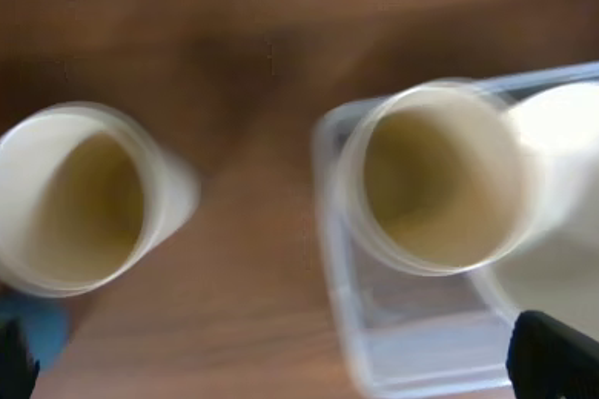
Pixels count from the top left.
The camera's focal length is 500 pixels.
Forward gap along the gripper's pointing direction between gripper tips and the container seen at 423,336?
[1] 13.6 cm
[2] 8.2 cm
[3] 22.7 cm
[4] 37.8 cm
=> [3]
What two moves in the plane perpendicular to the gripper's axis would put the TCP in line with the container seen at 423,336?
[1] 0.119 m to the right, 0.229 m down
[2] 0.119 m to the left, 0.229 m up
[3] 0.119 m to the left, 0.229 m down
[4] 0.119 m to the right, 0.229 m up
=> [1]
